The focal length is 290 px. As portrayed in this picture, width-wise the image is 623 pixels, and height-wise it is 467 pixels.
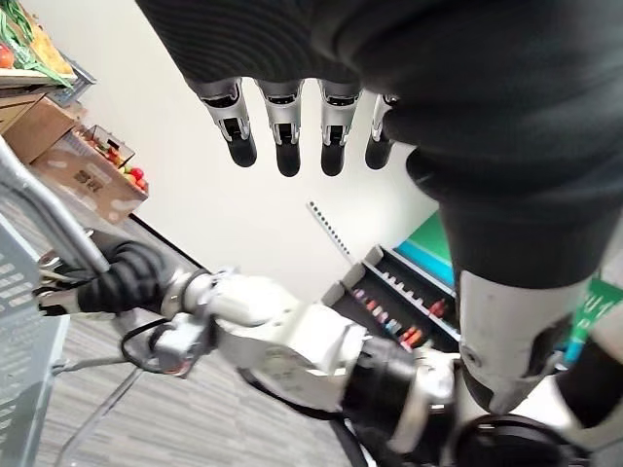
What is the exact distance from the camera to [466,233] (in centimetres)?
9.4

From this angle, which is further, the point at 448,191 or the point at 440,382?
the point at 440,382

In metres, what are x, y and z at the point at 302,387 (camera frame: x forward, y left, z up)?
(0.257, 0.015, -0.127)

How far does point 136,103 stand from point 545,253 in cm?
264.4

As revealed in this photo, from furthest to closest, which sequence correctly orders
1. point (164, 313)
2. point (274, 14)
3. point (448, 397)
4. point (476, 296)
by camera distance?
point (164, 313), point (448, 397), point (476, 296), point (274, 14)

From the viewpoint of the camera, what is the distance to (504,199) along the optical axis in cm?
7.7

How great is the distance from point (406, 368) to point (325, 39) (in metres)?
0.258

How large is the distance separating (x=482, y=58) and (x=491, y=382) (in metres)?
0.152

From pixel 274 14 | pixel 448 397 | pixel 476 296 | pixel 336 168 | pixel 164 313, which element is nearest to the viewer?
pixel 274 14

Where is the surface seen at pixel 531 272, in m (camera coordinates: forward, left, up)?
(0.092, -0.066, -0.010)

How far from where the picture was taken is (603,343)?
20.6 cm

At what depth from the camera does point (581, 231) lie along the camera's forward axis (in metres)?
0.076

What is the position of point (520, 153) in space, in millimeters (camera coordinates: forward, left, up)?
(66, -45, 20)

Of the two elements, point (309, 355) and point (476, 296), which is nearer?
point (476, 296)

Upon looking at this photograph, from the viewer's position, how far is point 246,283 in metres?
0.297

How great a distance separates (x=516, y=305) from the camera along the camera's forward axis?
10.4cm

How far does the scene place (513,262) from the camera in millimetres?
92

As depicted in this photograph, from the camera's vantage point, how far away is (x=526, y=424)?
0.711 ft

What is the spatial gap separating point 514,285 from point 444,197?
0.041 m

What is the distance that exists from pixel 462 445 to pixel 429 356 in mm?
68

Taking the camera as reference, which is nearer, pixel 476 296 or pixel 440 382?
pixel 476 296

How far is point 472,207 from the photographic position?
0.084m

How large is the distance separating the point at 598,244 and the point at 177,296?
0.313 meters
